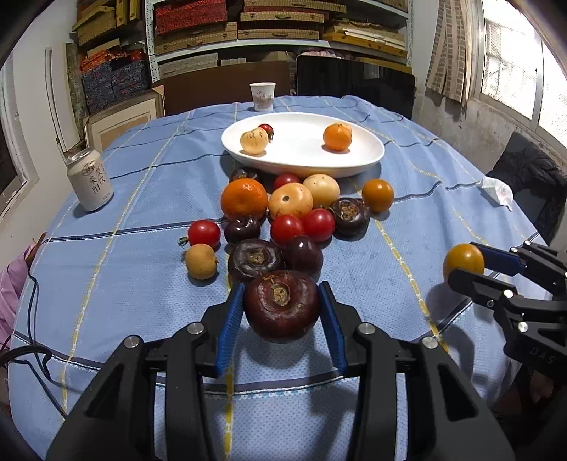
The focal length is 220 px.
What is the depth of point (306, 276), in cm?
11.8
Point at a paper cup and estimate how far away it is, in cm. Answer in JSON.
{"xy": [262, 92], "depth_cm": 50.7}
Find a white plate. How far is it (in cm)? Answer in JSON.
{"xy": [296, 151], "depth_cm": 32.7}
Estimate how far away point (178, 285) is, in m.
0.17
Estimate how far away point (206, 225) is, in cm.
18.4
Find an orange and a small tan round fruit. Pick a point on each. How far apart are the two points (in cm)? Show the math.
Orange: pixel (245, 197), depth ≈ 19.6 cm
Small tan round fruit: pixel (201, 261), depth ≈ 16.1 cm
Gap across the image ≈ 6.2 cm
Depth gap = 19.6 − 16.1 = 3.5 cm
Distance = √(gap across the image² + depth gap²) = √(6.2² + 3.5²) = 7.1 cm
